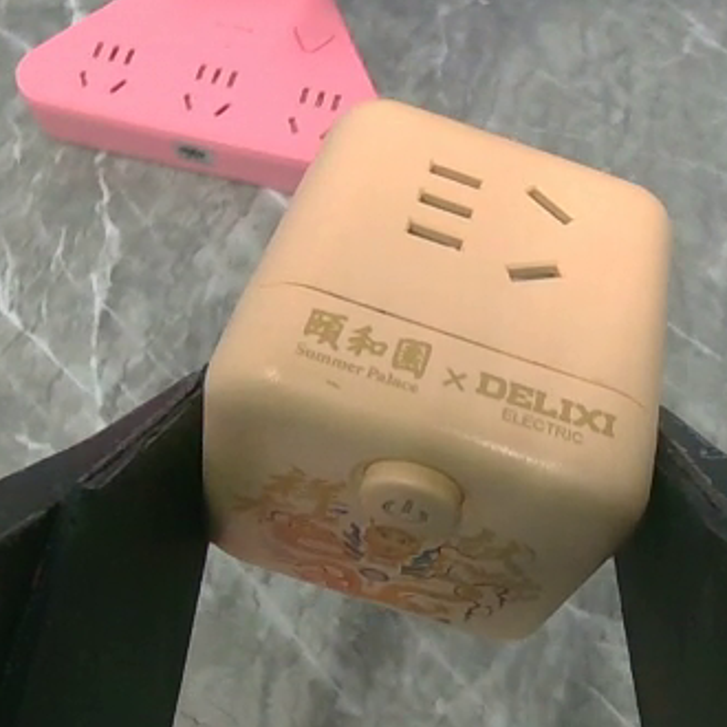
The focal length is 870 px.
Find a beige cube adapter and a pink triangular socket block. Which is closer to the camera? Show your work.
Beige cube adapter: pixel (435, 380), depth ≈ 10.3 cm
Pink triangular socket block: pixel (219, 71), depth ≈ 34.0 cm
Depths: 10.3 < 34.0
Closer to the camera: beige cube adapter
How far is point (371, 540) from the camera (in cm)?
12.1
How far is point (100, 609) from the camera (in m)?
0.093
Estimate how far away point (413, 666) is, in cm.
26.5
